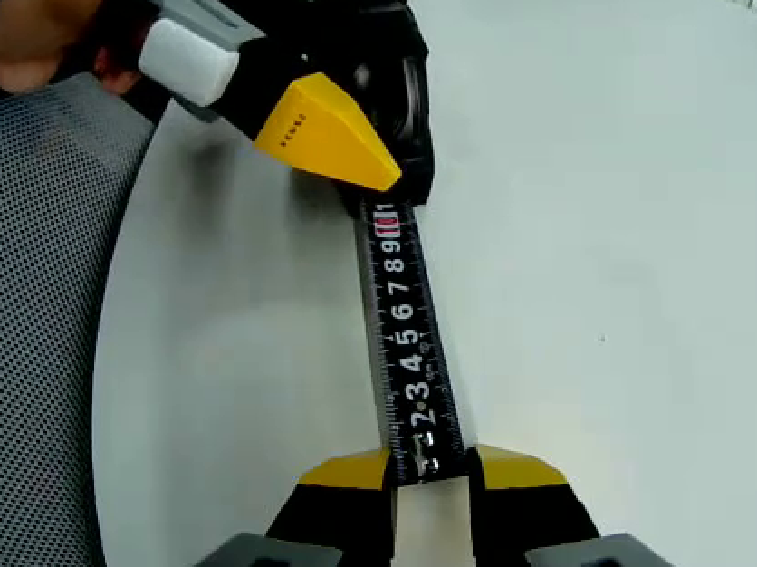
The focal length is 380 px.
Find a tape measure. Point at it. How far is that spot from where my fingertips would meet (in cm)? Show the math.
Where the fingertips would meet: at (432, 444), depth ≈ 12.5 cm
Tape measure: at (410, 368), depth ≈ 11.9 cm
Forward = object depth - fingertip depth = 11.9 - 12.5 = -0.6 cm
Right of the fingertips ≈ -0.8 cm
Down from the fingertips ≈ -3.0 cm
Straight-line distance = √(forward² + right² + down²) = √((-0.6)² + (-0.8)² + (-3.0)²) = 3.2 cm
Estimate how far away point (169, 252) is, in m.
0.169
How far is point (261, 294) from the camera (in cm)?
15.7
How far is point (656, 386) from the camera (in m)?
0.131
